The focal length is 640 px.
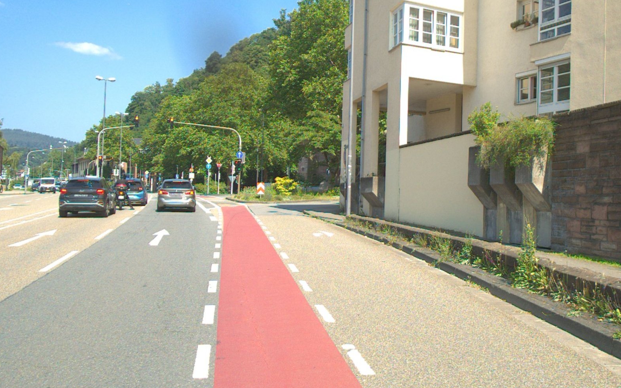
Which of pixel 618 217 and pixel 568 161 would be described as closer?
pixel 618 217

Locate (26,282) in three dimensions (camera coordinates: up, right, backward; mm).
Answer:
(-1281, -4299, -9865)

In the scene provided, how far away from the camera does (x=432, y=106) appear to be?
3003cm

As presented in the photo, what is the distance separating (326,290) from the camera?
30.5 feet

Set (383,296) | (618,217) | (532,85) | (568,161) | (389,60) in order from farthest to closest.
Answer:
(389,60), (532,85), (568,161), (618,217), (383,296)

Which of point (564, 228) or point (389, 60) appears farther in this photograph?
point (389, 60)

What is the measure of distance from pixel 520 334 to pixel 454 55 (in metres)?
20.1

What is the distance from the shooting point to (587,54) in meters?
19.6

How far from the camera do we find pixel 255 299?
28.2 feet

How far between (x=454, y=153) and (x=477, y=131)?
2.42m

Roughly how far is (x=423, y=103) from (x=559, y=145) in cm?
1763

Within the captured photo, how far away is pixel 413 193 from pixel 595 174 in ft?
33.5

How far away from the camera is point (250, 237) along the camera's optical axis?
18.1 metres

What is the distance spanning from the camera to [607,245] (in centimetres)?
1246

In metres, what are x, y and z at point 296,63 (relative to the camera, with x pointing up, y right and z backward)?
(12.98, -1.44, -66.16)

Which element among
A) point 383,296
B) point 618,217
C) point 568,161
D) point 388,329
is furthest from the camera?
point 568,161

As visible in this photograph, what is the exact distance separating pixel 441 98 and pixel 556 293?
2212cm

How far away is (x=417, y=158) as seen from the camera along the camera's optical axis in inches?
886

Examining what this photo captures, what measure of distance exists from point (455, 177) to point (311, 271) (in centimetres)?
948

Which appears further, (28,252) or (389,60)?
(389,60)

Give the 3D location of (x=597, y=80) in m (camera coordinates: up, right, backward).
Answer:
(3.31, 8.82, -19.17)

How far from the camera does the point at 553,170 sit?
14.3 metres

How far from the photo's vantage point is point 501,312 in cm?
771
